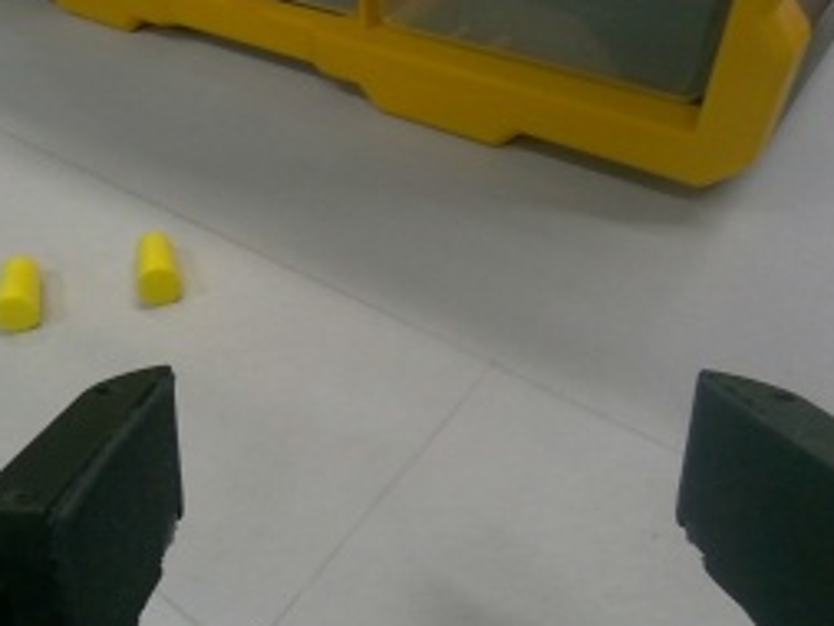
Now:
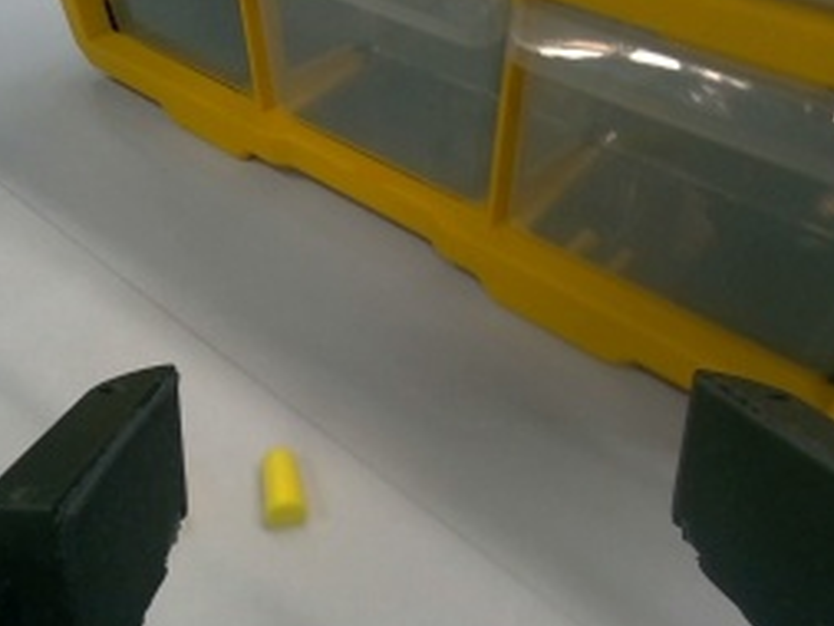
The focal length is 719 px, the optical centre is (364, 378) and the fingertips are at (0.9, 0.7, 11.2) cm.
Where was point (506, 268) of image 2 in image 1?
[386, 63]
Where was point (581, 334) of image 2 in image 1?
[467, 119]
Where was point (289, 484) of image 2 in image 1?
[162, 258]
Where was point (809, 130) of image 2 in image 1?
out of view
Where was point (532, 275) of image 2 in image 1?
[413, 63]
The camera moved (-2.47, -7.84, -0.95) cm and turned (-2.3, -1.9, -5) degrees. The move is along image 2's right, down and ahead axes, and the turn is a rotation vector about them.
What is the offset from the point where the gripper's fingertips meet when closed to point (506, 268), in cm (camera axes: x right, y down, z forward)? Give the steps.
In image 1: (386, 63)
Lens distortion: small
Without the rotation = (386, 63) rotated by (2.3, 1.9, 5) degrees = (440, 32)
Disparity in y = 32 − 268 = -236 px
Pixels from centre = 32 − 378 = -346 px
Depth = (focal length × move down − pixels from centre × move ahead) / disparity = (719 × (-7.84) − (-346) × (-0.95)) / (-236) = (-5636.96 − 328.7) / (-236) = -5965.66 / (-236) = 25.3 cm
Right of the camera = (x − centre x) × depth / focal length = (506 − 364) × 25.3 / 719 = 5.0 cm
Down from the camera = (y − centre y) × depth / focal length = (268 − 378) × 25.3 / 719 = -3.9 cm
From the fingertips = (right, down, depth) − fingertips = (5.0, -3.9, 25.3) − (0.9, 0.7, 11.2) = (4.1, -4.6, 14.1) cm
Between the fingers? no
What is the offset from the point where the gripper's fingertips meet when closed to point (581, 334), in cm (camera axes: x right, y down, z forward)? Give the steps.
In image 1: (467, 119)
Lens distortion: small
Without the rotation = (467, 119) rotated by (2.3, 1.9, 5) degrees = (517, 96)
Disparity in y = 96 − 334 = -238 px
Pixels from centre = 96 − 378 = -282 px
Depth = (focal length × move down − pixels from centre × move ahead) / disparity = (719 × (-7.84) − (-282) × (-0.95)) / (-238) = (-5636.96 − 267.9) / (-238) = -5904.86 / (-238) = 24.8 cm
Right of the camera = (x − centre x) × depth / focal length = (581 − 364) × 24.8 / 719 = 7.5 cm
Down from the camera = (y − centre y) × depth / focal length = (334 − 378) × 24.8 / 719 = -1.5 cm
From the fingertips = (right, down, depth) − fingertips = (7.5, -1.5, 24.8) − (0.9, 0.7, 11.2) = (6.6, -2.2, 13.6) cm
Between the fingers? no
